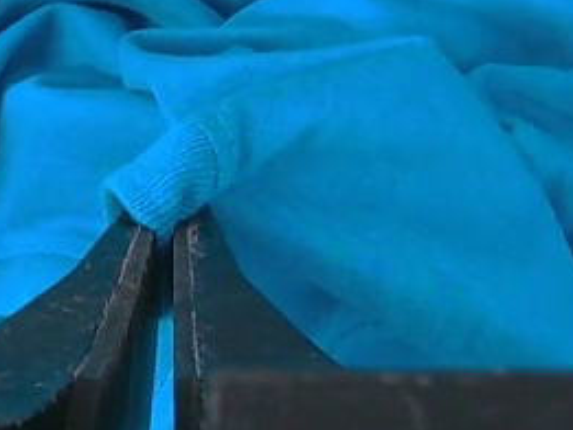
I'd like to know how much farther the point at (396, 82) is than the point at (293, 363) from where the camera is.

Roughly 8.7 centimeters farther from the camera.

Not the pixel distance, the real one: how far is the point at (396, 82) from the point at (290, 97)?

Roughly 2.3 centimeters.

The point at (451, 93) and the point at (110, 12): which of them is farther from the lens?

The point at (110, 12) is further.

